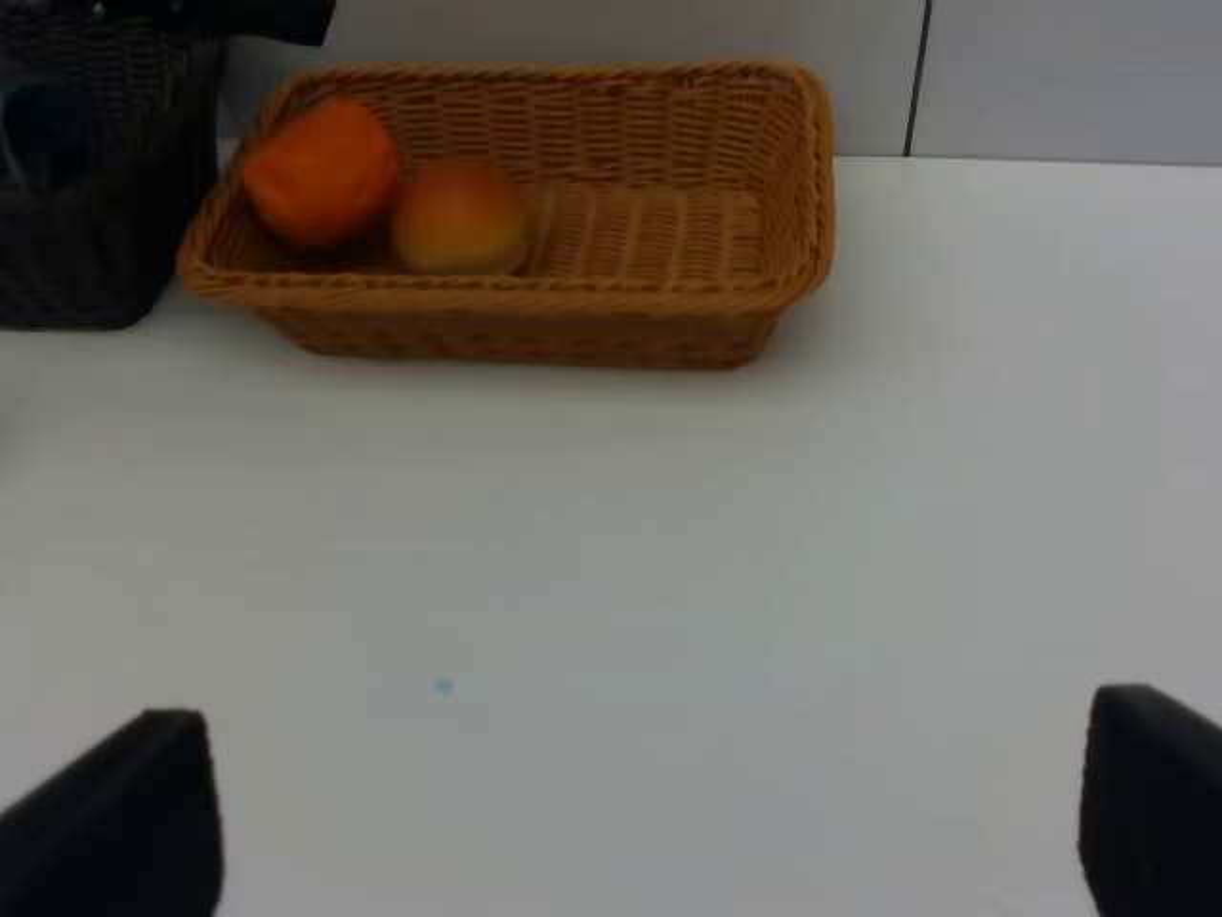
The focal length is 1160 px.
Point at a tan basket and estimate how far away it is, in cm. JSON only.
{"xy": [676, 180], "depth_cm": 66.1}
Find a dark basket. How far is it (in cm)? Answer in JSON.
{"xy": [86, 253], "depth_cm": 55.8}
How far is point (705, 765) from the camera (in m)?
0.419
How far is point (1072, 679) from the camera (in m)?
0.439
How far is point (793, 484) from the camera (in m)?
0.513
